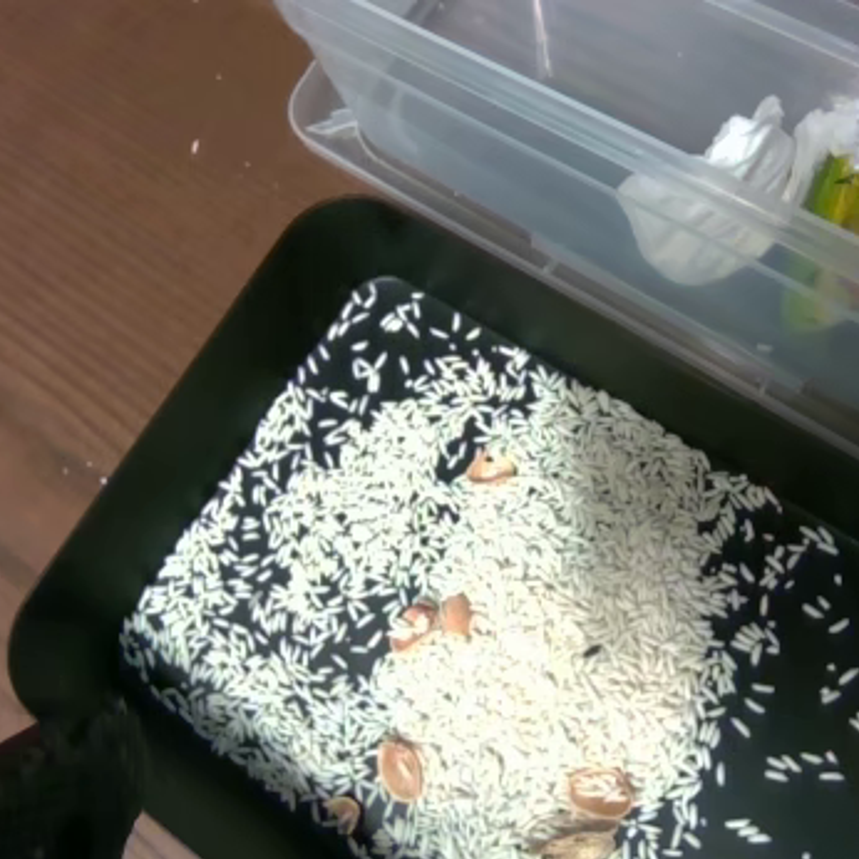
The horizontal and vertical correction to target the black tray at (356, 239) is five centimetres to the left and two centimetres up.
Along the gripper's pointing direction, the black tray lies ahead of the fingertips by twenty centimetres.
